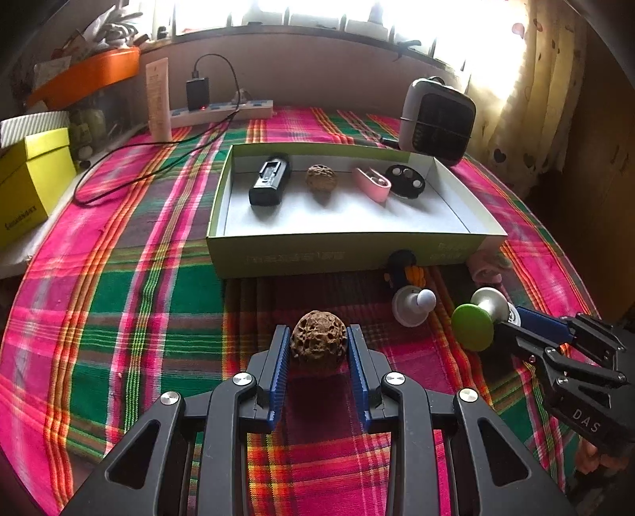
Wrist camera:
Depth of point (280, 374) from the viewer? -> 3.5 inches from the camera.
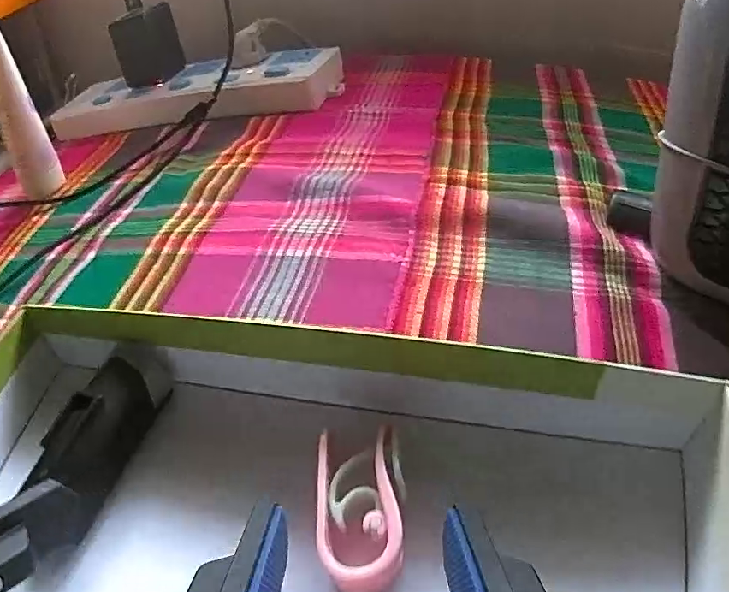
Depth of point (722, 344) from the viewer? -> 6.7 inches from the camera.
